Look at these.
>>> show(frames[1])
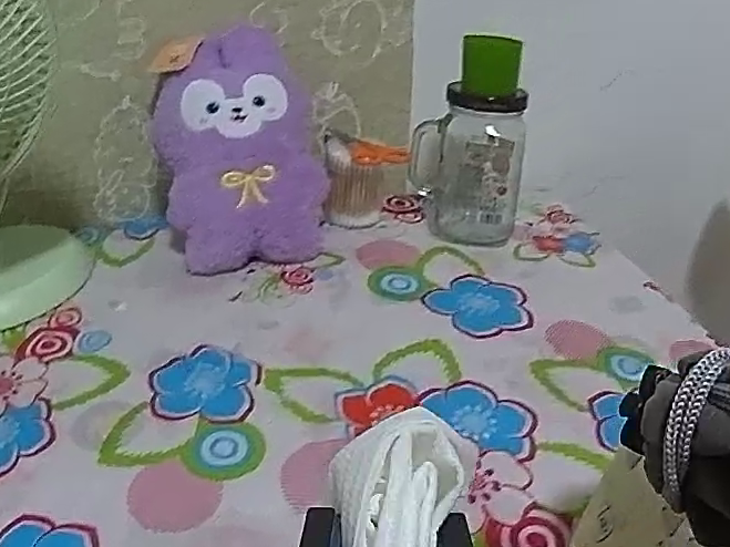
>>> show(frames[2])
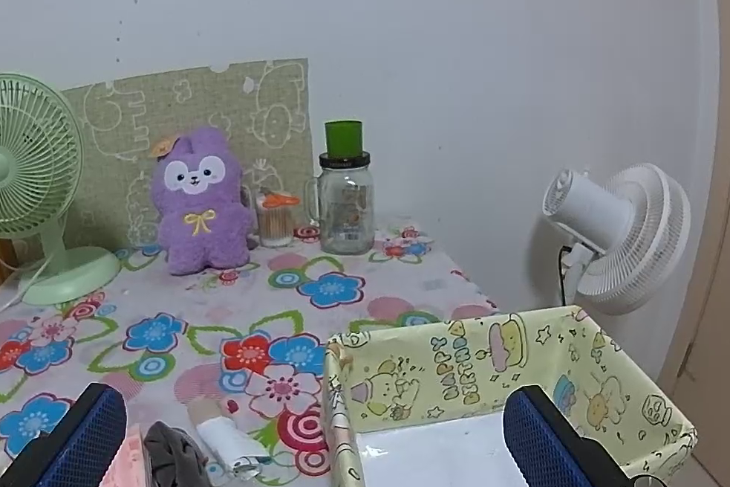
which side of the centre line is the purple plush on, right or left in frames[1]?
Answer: left
